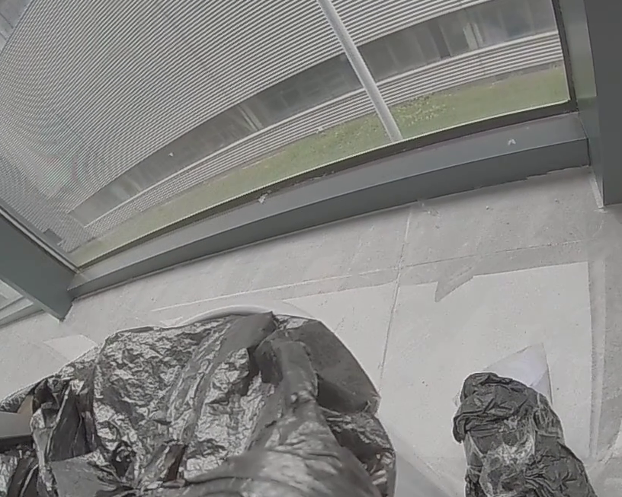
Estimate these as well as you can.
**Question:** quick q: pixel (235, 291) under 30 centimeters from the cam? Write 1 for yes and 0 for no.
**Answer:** 0

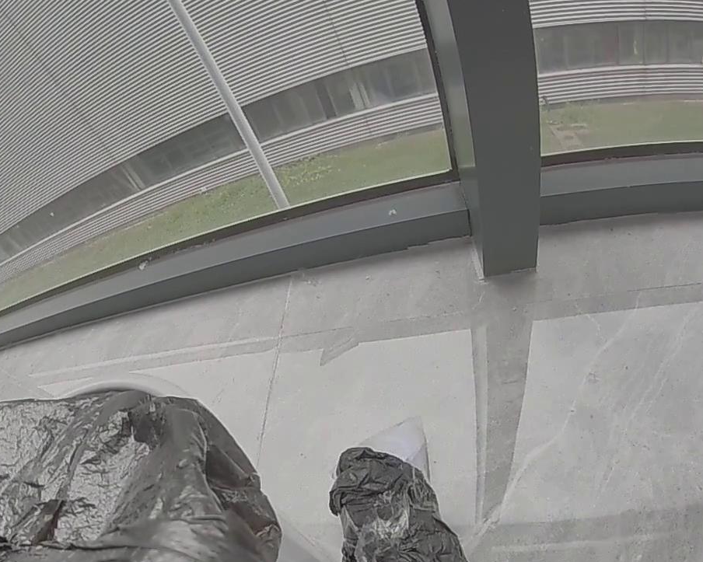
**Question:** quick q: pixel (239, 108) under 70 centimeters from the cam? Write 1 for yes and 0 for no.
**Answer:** 1

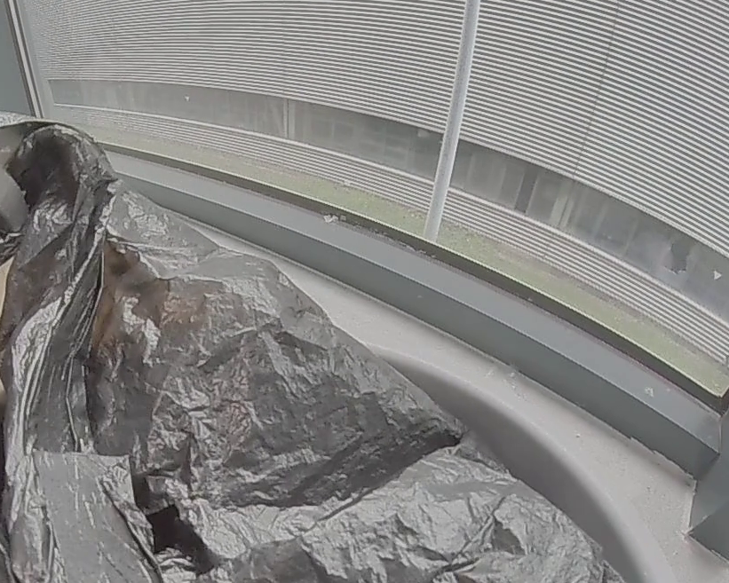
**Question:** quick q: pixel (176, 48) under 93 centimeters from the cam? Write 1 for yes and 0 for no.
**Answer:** 1

